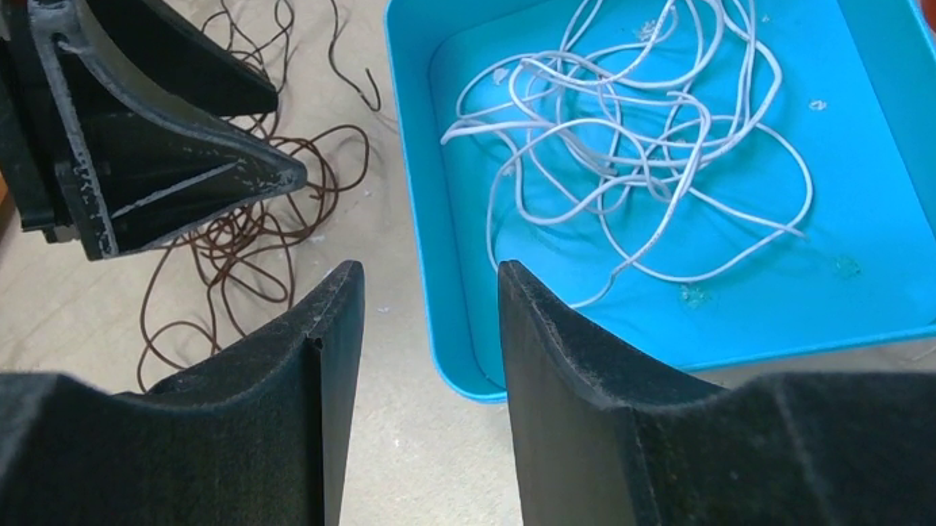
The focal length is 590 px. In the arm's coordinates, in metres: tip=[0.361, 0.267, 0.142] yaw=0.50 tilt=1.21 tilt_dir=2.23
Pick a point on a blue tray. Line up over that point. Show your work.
Blue tray: pixel (877, 283)
Spot straight below the gripper: (540, 318)
Error right in the picture ≈ 0.129 m
Error up in the picture ≈ 0.008 m
Picture right, in the arm's axes = (cos(yaw), sin(yaw)) = (cos(0.50), sin(0.50)) = (0.878, 0.479)
Picture up, in the arm's axes = (-sin(yaw), cos(yaw)) = (-0.479, 0.878)
Move = error right × picture right + error up × picture up = 0.129 × (0.878, 0.479) + 0.008 × (-0.479, 0.878) = (0.109, 0.069) m
New position = tip + move = (0.361, 0.267) + (0.109, 0.069) = (0.470, 0.336) m
Length of the move = √(0.109² + 0.069²) = 0.129 m
Lined up before the move (within 0.02 m)? 0.129 ≥ 0.02, so no
